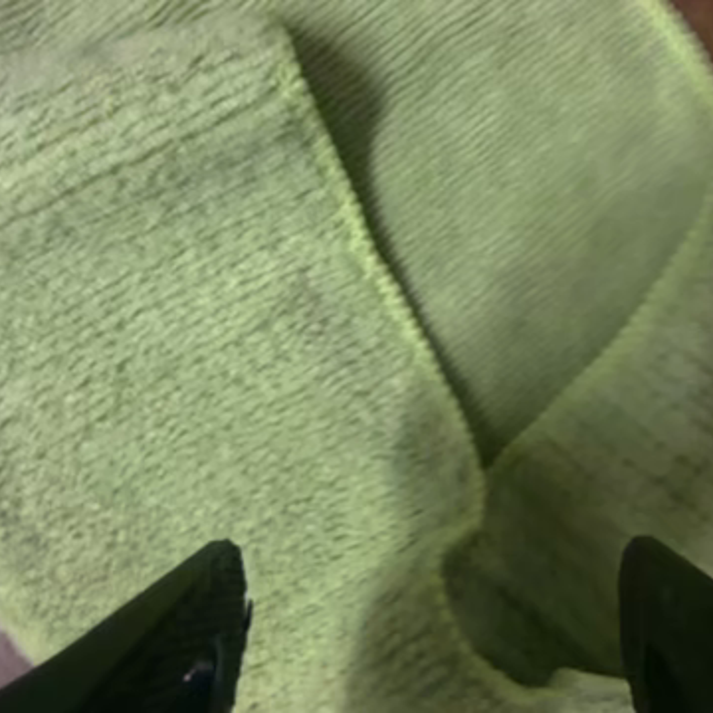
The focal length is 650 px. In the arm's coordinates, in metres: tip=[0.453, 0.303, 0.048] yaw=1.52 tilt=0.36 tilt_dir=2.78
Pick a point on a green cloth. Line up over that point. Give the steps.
Green cloth: pixel (274, 266)
Spot straight below the gripper: (397, 488)
Gap right in the image ~ -0.028 m
Gap up in the image ~ 0.050 m
Image right, in the arm's axes = (cos(yaw), sin(yaw)) = (cos(1.52), sin(1.52)) = (0.051, 0.999)
Image up, in the arm's axes = (-sin(yaw), cos(yaw)) = (-0.999, 0.051)
Move = gap right * image right + gap up * image up = -0.028 * (0.051, 0.999) + 0.050 * (-0.999, 0.051) = (-0.051, -0.025) m
Target = tip + move = (0.453, 0.303) + (-0.051, -0.025) = (0.402, 0.278) m
Distance to move = sqrt((-0.051)**2 + (-0.025)**2) = 0.057 m
Lined up before the move (within 0.02 m)? 0.057 >= 0.02, so no
